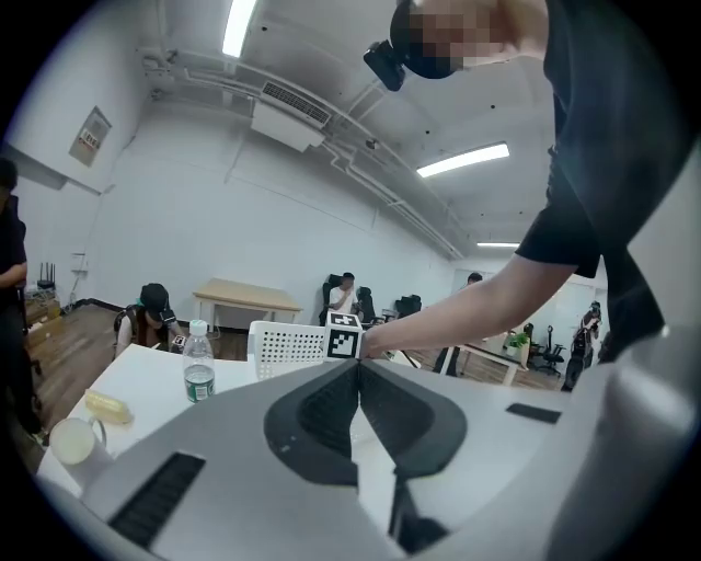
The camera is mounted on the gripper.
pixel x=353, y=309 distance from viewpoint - 2.64 m
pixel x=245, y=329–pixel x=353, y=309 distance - 1.65 m
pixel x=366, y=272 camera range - 3.24 m
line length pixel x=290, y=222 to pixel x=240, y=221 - 0.72 m
